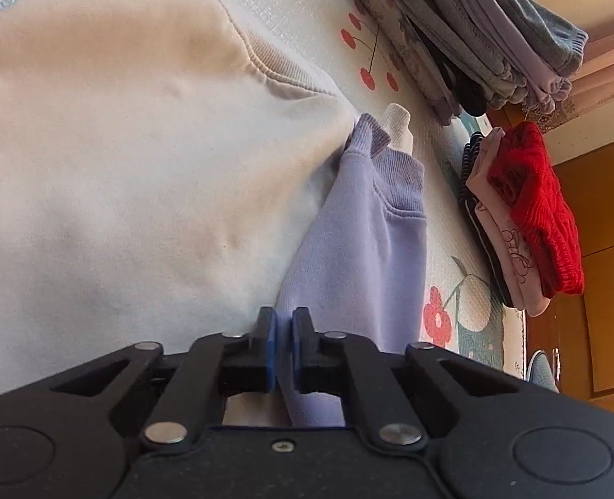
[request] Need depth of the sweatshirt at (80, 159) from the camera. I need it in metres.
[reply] approximately 0.121 metres
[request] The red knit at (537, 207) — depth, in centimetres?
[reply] approximately 38.2 centimetres
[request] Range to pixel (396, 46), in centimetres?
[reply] approximately 44.4 centimetres
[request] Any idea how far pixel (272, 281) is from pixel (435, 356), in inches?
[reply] approximately 3.8 inches
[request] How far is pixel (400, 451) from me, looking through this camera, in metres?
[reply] approximately 0.059 metres
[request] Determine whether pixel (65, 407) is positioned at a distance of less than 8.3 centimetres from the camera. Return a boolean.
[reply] true
